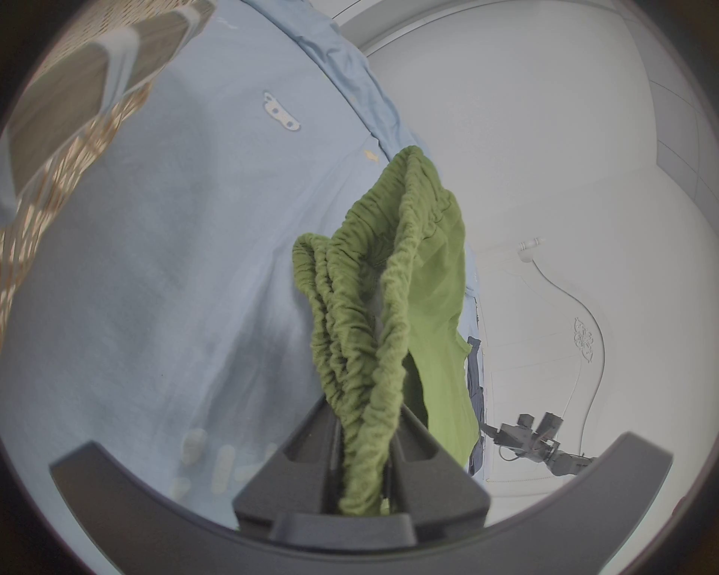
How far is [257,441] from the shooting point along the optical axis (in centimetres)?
6.8

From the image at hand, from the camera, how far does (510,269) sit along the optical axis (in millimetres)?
1036

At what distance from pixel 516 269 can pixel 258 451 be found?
4.622 feet

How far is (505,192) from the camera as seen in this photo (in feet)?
4.147

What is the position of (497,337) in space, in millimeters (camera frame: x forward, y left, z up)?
(896, -742, -267)

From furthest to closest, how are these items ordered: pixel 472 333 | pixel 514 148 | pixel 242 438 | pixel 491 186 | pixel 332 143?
pixel 491 186
pixel 514 148
pixel 472 333
pixel 332 143
pixel 242 438

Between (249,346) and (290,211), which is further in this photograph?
(290,211)

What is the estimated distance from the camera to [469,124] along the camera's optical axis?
0.962m

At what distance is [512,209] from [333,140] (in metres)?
1.824

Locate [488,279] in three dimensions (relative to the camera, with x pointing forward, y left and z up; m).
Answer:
(1.108, -0.832, 0.058)

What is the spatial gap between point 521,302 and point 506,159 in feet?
3.510

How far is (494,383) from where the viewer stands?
2.558 feet

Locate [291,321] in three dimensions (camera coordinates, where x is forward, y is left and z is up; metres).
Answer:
(0.104, 0.038, -0.018)

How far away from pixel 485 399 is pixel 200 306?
1095 millimetres

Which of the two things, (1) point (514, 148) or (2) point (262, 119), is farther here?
(1) point (514, 148)

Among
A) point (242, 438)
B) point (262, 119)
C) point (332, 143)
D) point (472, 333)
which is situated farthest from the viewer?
point (472, 333)

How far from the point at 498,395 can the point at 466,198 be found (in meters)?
1.451

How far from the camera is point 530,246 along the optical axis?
1014 mm

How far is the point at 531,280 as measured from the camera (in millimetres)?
911

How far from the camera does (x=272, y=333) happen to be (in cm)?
9.2

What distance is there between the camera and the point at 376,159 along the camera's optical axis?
1.028 feet

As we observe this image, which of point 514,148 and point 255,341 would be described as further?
point 514,148

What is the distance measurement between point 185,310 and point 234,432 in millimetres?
55
